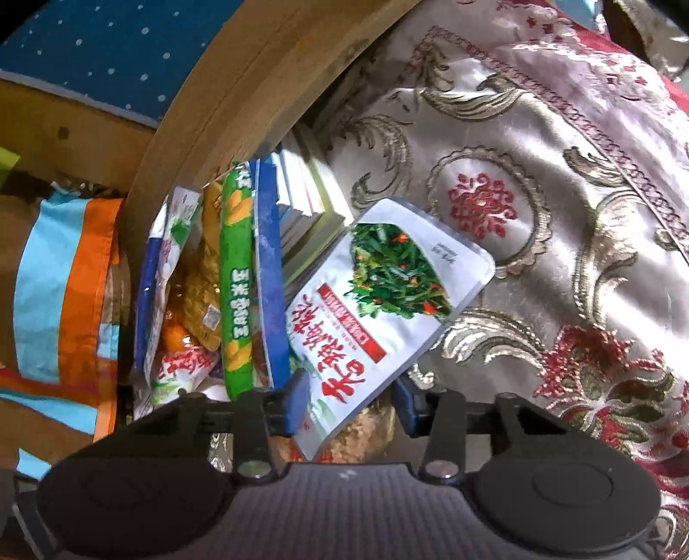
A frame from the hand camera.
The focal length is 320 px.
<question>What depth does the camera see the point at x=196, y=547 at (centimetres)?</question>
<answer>3.2cm</answer>
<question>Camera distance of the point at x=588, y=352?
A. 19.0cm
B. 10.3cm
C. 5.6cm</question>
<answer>B</answer>
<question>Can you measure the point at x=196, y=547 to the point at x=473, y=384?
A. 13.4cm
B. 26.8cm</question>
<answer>A</answer>
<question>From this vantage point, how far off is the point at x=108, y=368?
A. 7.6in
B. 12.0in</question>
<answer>B</answer>
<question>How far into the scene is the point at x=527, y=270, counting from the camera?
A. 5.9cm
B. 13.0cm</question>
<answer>B</answer>
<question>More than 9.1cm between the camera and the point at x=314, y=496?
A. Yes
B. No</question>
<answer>B</answer>
